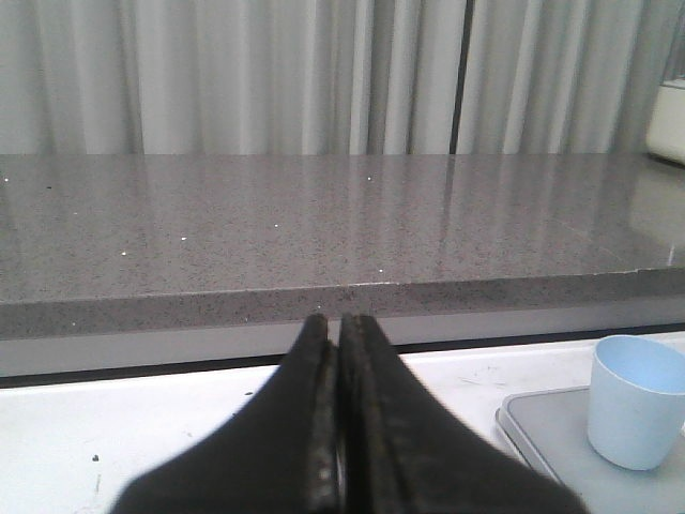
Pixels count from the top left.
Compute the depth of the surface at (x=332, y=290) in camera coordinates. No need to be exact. approx. 56 centimetres
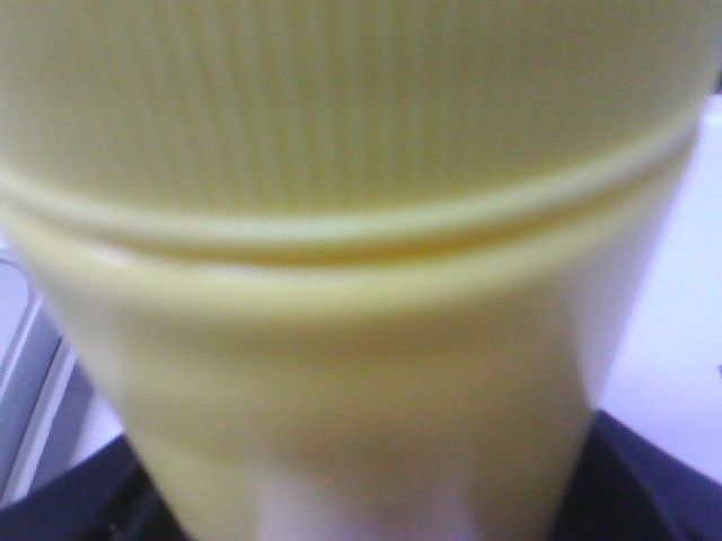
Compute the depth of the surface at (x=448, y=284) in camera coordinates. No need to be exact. approx. 5 centimetres
